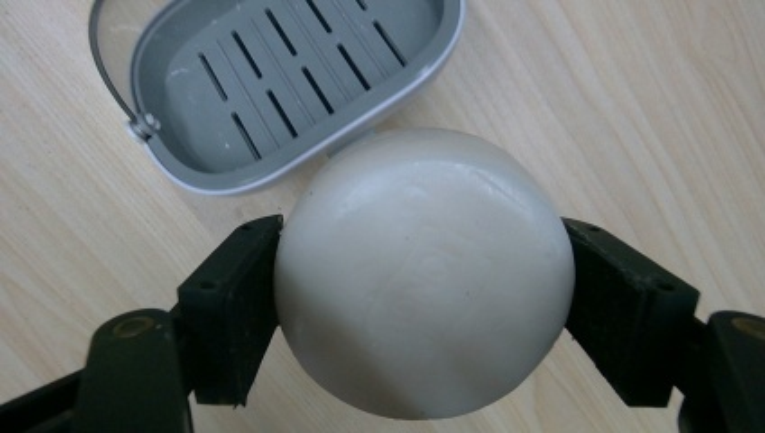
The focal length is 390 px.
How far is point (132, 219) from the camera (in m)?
0.19
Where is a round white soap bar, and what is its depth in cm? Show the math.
Location: (426, 258)
Opposite edges: (275, 274), (572, 274)
Span in pixels = 572 − 275 = 297 px
Real span ≈ 6.3 cm
Distance = focal length × real span ÷ span in pixels = 390 × 6.3 ÷ 297 = 8.3 cm
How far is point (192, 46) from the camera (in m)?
0.16
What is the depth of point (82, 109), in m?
0.18
